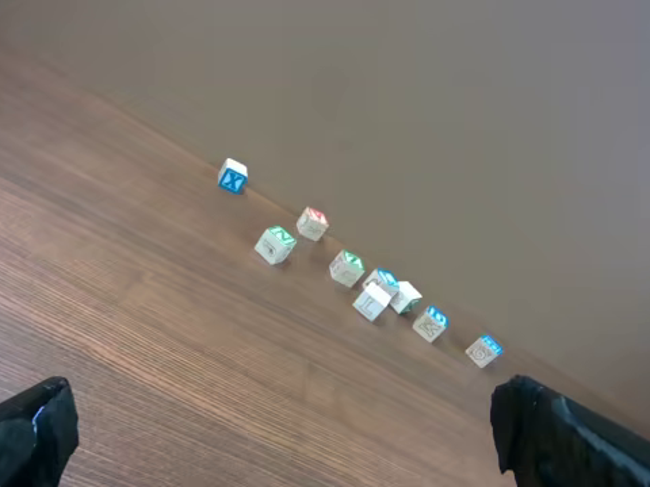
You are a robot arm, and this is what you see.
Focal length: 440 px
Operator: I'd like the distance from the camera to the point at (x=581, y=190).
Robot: 0.603 metres
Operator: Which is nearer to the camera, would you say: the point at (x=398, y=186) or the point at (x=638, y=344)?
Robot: The point at (x=398, y=186)
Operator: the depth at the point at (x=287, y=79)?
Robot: 0.552 metres
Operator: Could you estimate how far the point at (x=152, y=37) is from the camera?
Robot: 0.532 metres
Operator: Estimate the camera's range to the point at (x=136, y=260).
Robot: 0.359 metres
